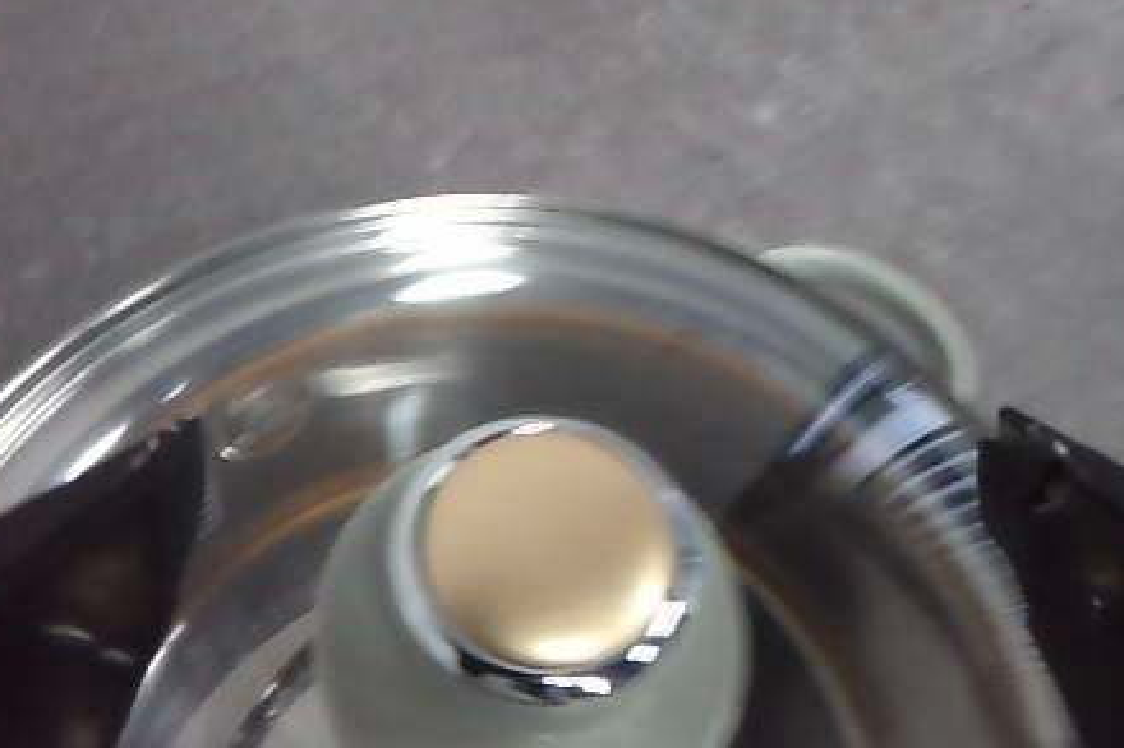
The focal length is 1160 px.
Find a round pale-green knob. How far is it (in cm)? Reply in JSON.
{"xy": [535, 629], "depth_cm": 17.1}
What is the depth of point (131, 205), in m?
0.464
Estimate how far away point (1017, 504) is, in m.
0.124
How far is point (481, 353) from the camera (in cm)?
30.9
